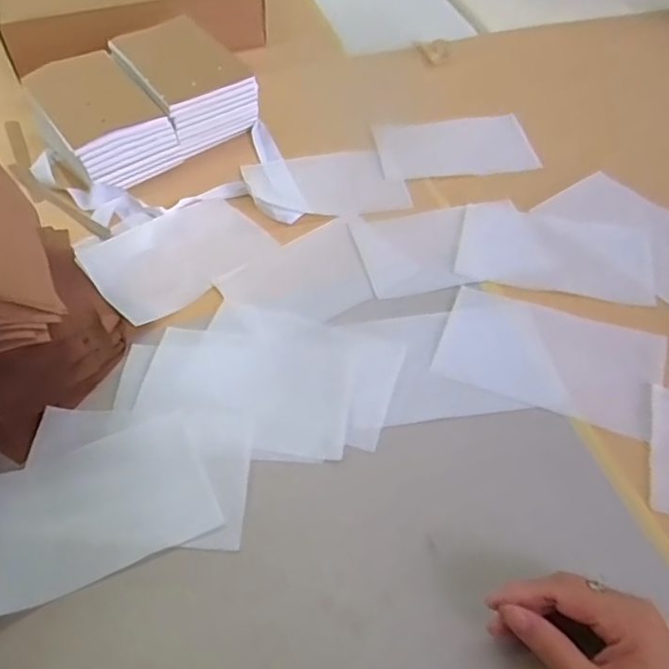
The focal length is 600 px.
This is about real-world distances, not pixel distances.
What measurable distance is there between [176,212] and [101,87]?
0.179 metres

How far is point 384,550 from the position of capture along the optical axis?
0.429 metres

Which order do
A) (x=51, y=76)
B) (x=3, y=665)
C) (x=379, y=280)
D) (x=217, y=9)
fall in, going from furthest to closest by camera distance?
(x=217, y=9) → (x=51, y=76) → (x=379, y=280) → (x=3, y=665)

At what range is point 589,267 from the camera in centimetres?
61.6

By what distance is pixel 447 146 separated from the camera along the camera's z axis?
2.372 ft

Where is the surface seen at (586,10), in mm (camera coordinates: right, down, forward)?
(395, -514, 1003)

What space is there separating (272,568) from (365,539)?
0.071 meters

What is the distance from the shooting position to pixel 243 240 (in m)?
0.629

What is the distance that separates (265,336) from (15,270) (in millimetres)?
216

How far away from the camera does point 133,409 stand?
491 mm

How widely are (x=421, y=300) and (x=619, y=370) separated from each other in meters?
0.175

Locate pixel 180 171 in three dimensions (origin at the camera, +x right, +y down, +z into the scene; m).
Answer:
(-0.185, -0.193, 0.700)

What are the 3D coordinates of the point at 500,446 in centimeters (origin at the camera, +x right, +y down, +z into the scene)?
(12.7, 8.8, 47.5)

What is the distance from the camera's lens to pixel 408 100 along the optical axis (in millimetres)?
844

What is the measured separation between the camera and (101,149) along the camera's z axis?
0.628m

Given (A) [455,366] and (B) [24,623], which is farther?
(A) [455,366]

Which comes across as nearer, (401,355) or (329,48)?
(401,355)

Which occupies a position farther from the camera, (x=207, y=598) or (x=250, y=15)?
(x=250, y=15)

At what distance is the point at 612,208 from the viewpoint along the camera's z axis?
62.5cm

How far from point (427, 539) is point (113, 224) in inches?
17.85

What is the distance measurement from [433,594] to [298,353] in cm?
22.5

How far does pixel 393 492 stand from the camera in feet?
1.503

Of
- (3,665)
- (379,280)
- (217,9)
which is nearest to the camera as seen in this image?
(3,665)
